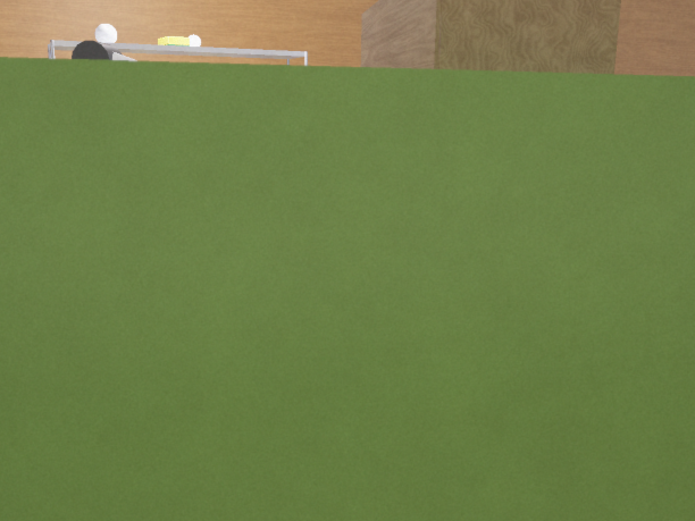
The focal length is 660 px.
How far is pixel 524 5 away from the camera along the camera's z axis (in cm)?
55.7

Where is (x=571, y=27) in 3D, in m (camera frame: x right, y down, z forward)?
(0.192, -0.200, 0.567)

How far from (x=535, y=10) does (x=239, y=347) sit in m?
0.392

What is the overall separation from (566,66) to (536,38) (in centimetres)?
3.7

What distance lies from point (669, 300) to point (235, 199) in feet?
1.009

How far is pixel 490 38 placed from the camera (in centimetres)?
55.9

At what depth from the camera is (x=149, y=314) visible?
13.52 inches

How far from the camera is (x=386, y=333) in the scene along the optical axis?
393mm

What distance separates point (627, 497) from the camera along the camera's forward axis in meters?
0.489

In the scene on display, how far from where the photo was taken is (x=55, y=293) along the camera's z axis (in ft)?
1.067

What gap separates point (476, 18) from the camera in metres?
0.553

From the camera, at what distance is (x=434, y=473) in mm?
427

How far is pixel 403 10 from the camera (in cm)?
66.6

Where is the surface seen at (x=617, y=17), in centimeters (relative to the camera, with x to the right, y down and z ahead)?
(23.2, -20.9, 57.1)

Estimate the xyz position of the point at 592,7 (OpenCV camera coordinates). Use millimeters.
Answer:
(209, -217, 565)

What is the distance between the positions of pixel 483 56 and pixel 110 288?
37.8 cm

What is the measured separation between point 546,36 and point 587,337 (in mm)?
272
